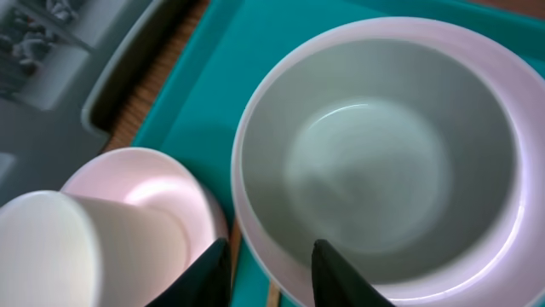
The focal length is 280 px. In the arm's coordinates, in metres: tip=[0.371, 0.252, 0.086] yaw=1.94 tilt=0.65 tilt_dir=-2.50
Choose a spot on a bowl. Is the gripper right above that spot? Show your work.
Bowl: pixel (387, 163)
Where the gripper would land: (296, 232)
Offset right in the image ≈ 0.056 m
Offset up in the image ≈ 0.043 m
Image right, in the arm's axes = (cos(yaw), sin(yaw)) = (cos(1.94), sin(1.94)) = (-0.361, 0.933)
Image up, in the arm's axes = (-sin(yaw), cos(yaw)) = (-0.933, -0.361)
Move = offset right · image right + offset up · image up = 0.056 · (-0.361, 0.933) + 0.043 · (-0.933, -0.361) = (-0.060, 0.037) m
New position = tip + move = (0.371, 0.252) + (-0.060, 0.037) = (0.311, 0.289) m
Distance to move = √((-0.060)² + 0.037²) = 0.070 m
Lined up (within 0.02 m)? 0.070 ≥ 0.02, so no
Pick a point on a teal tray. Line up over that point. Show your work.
Teal tray: pixel (250, 30)
Where the gripper would land: (296, 232)
Offset right in the image ≈ -0.036 m
Offset up in the image ≈ 0.152 m
Image right, in the arm's axes = (cos(yaw), sin(yaw)) = (cos(1.94), sin(1.94)) = (-0.361, 0.933)
Image up, in the arm's axes = (-sin(yaw), cos(yaw)) = (-0.933, -0.361)
Move = offset right · image right + offset up · image up = -0.036 · (-0.361, 0.933) + 0.152 · (-0.933, -0.361) = (-0.129, -0.088) m
New position = tip + move = (0.371, 0.252) + (-0.129, -0.088) = (0.242, 0.164) m
Distance to move = √((-0.129)² + (-0.088)²) = 0.156 m
Already lined up (within 0.02 m)? 0.156 ≥ 0.02, so no
